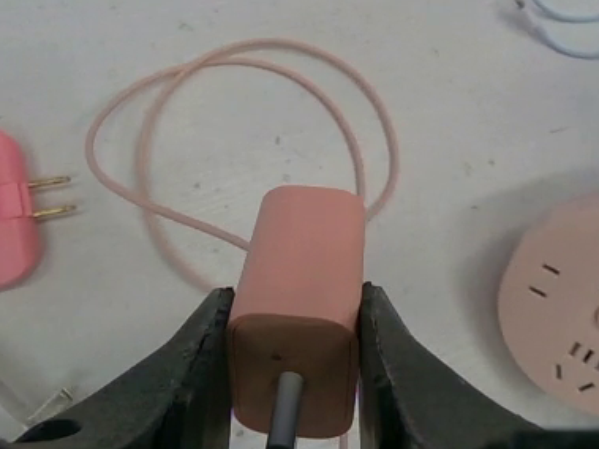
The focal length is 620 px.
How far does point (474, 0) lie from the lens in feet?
1.090

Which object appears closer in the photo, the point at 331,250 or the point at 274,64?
the point at 331,250

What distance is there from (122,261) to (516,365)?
0.648ft

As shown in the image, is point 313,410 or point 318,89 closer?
point 313,410

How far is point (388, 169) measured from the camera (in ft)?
1.005

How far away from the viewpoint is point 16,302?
0.260 metres

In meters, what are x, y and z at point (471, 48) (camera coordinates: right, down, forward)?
(0.094, -0.096, 0.328)

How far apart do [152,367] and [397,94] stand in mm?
244

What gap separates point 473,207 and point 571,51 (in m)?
0.117

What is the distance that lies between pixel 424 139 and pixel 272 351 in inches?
8.31

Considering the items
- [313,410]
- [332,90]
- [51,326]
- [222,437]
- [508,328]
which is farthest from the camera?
[332,90]

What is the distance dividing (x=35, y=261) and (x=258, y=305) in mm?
160

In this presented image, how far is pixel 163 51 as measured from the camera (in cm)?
28.8

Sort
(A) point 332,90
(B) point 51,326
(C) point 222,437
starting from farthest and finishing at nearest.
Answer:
(A) point 332,90 → (B) point 51,326 → (C) point 222,437

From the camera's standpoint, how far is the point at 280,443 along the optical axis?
11.8 cm

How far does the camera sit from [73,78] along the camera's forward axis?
0.277m

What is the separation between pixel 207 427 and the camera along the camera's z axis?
0.095 metres

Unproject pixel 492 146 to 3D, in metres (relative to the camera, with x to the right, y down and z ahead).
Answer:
(0.103, -0.042, 0.322)

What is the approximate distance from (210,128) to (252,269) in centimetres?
16.8

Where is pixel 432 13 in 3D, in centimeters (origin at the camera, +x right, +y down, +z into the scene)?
(7.2, -11.4, 32.5)

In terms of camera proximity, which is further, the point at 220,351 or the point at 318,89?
the point at 318,89

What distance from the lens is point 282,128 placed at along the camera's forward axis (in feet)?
0.973

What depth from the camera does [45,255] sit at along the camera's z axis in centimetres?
26.5
